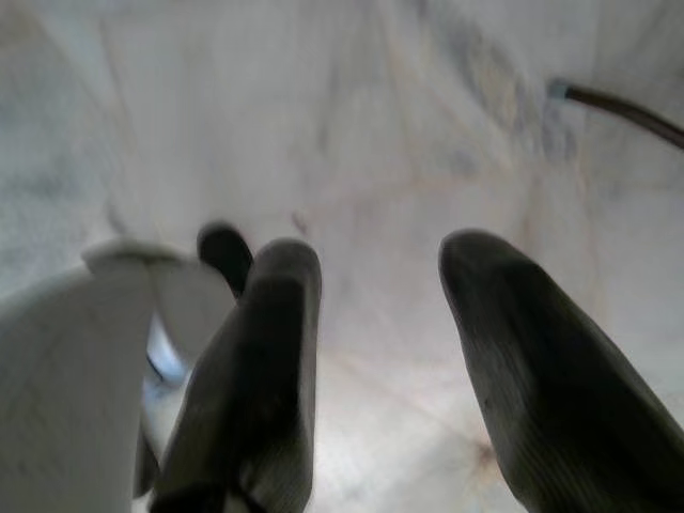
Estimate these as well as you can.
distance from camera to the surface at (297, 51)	614 mm.
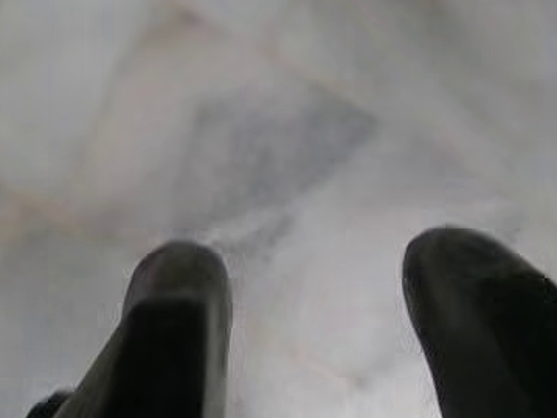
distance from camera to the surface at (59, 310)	619 mm.
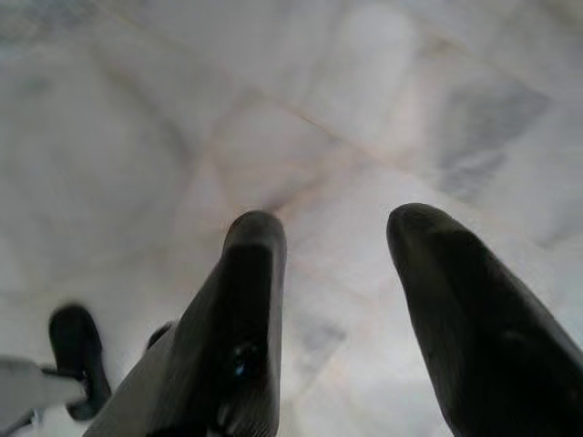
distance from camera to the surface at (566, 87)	794 mm.
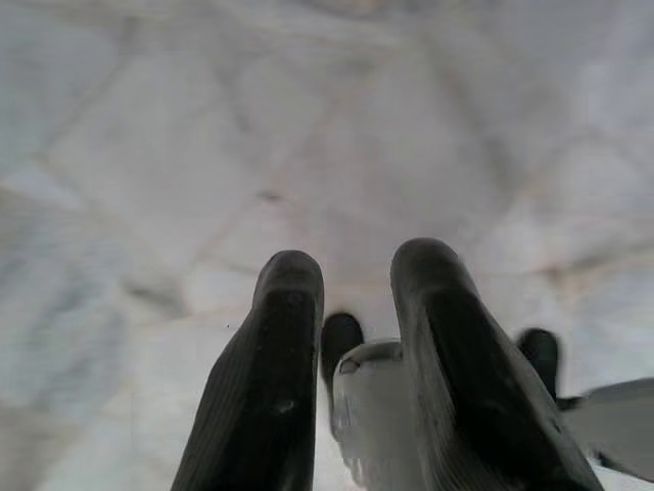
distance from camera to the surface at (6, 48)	809 mm.
